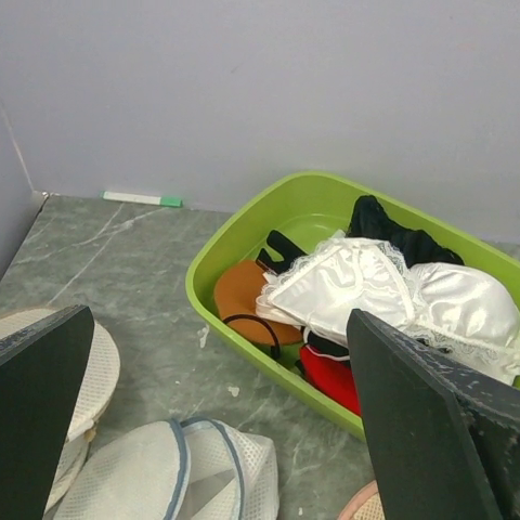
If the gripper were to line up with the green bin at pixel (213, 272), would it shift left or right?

left

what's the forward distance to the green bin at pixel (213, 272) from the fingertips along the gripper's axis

256 millimeters

